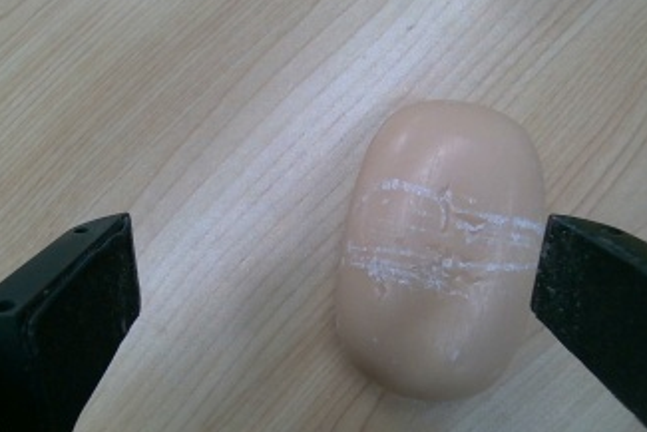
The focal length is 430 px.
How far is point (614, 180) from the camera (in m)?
0.144
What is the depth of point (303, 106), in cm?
15.8
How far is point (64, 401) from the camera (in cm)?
6.8
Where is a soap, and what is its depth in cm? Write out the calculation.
Location: (440, 249)
Edge pixels: (421, 396), (461, 103)
Size in the image = sqrt((461 - 421)**2 + (396 - 103)**2) = 296 px
Actual size ~ 9.0 cm
Distance from the camera = focal length * actual size / size in the image = 430 * 9.0 / 296 = 13.1 cm
